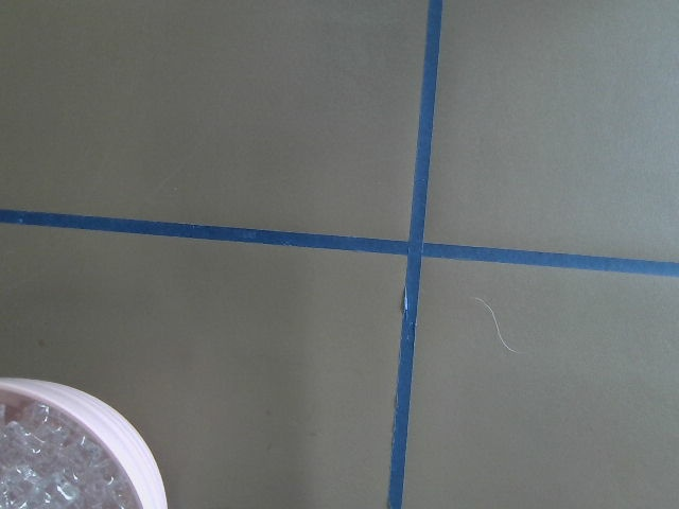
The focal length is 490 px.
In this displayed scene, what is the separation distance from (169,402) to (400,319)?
178 millimetres

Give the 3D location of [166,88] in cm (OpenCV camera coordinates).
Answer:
(-12.8, -12.1, 36.0)

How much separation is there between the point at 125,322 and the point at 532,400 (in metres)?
0.299

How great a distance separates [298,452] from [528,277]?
20.8cm

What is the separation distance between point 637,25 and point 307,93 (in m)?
0.246

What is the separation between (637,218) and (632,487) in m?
0.193

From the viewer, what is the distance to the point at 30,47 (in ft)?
1.186

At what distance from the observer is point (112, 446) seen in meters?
0.262

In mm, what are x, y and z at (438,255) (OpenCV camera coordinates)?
(71, 2, 355)

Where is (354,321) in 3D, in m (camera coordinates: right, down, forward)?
(0.010, 0.050, 0.355)

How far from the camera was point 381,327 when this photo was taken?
0.355 m

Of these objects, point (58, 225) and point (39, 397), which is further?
point (58, 225)

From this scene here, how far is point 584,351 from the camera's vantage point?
353 millimetres

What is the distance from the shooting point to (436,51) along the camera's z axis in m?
0.358

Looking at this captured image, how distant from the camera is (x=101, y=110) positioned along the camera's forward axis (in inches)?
14.17

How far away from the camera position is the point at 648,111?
0.355 metres

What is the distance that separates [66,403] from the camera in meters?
0.268

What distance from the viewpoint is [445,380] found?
35.3 cm

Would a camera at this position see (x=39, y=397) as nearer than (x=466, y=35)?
Yes

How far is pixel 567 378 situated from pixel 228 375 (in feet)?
0.800
